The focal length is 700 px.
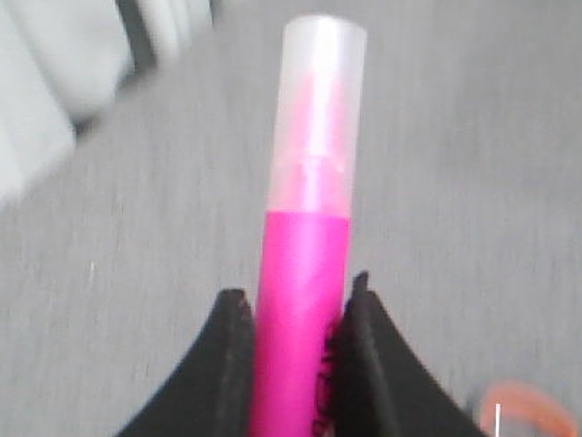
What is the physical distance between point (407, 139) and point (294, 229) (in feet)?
1.258

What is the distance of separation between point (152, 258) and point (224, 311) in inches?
12.98

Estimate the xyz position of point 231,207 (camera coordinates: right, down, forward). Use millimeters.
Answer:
(-38, -7, 451)

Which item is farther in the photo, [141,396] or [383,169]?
[383,169]

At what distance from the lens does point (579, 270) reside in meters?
0.398

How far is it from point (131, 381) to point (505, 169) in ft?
0.860

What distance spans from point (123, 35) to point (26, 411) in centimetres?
31.2

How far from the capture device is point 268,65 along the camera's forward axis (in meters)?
0.557

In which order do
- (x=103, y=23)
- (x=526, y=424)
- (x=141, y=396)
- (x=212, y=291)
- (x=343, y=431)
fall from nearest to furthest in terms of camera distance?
(x=343, y=431) < (x=526, y=424) < (x=141, y=396) < (x=212, y=291) < (x=103, y=23)

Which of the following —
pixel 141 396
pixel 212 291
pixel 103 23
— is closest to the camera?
pixel 141 396

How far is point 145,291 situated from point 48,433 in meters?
0.088

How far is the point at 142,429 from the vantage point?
7.7 cm

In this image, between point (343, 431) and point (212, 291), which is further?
point (212, 291)

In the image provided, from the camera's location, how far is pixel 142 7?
55.7 cm

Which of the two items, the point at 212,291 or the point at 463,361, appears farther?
the point at 212,291

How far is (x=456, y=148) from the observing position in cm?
47.5

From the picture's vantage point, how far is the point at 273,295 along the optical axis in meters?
0.113

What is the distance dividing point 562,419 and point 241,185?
0.231 m

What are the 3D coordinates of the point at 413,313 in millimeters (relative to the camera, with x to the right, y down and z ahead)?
(66, 50, 386)

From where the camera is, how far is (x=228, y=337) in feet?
0.314

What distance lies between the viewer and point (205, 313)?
1.299 feet

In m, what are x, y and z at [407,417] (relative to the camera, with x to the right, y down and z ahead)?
(0.013, 0.021, 0.080)

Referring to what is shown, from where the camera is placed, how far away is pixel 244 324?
100 millimetres
